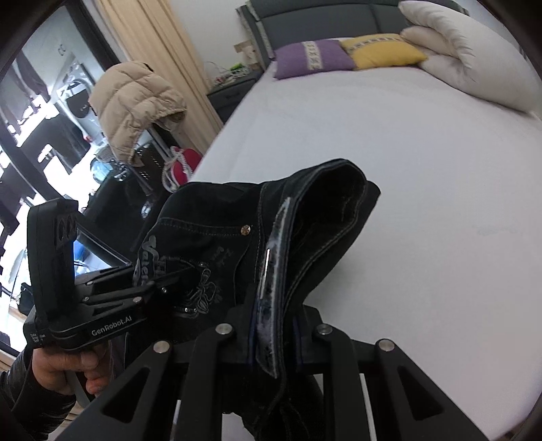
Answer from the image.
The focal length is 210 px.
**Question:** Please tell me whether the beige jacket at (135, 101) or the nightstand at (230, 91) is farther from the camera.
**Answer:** The nightstand

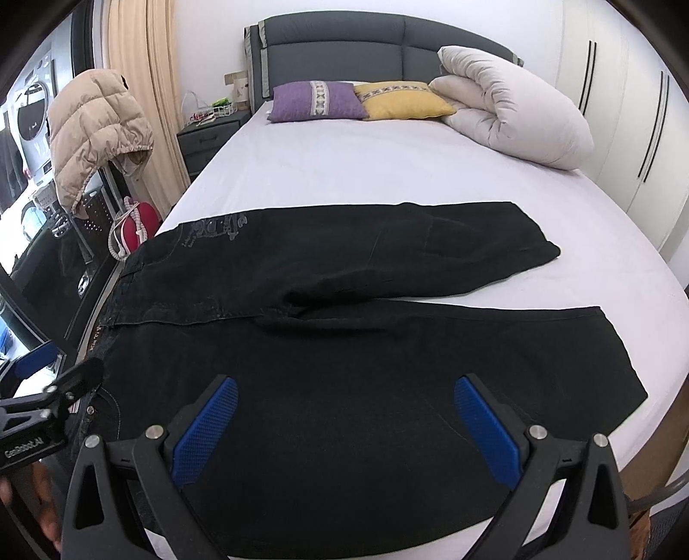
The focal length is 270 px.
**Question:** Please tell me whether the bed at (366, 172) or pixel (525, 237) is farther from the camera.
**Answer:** The bed at (366, 172)

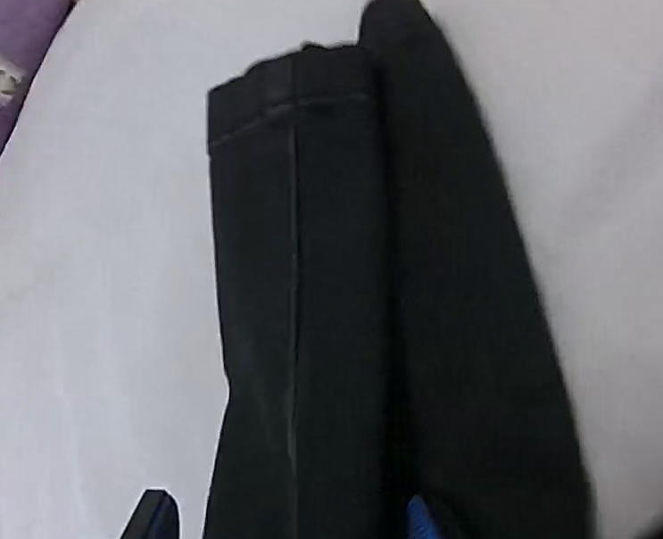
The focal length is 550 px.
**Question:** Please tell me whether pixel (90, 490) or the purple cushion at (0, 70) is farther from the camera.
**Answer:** The purple cushion at (0, 70)

